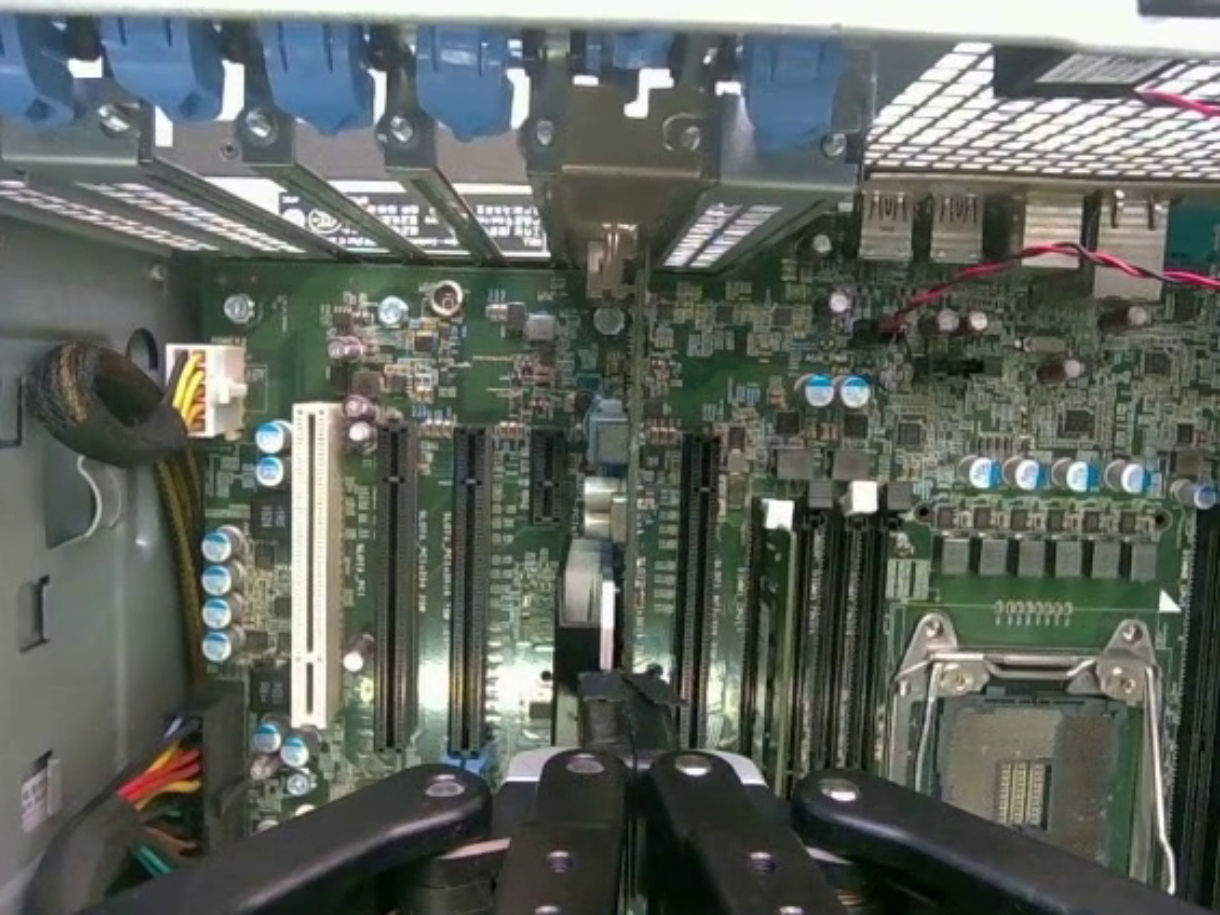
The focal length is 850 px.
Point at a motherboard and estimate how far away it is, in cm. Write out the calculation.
Location: (890, 531)
Endpoints: (209, 507), (1194, 567)
Span in pixels = √((1194 - 209)² + (567 - 507)²) = 987 px
Real span ≈ 27.3 cm
Distance from the camera = focal length × real span / span in pixels = 850 × 27.3 / 987 = 23.5 cm
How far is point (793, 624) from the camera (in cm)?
23.3
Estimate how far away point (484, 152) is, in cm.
12.3
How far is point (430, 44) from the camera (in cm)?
10.5
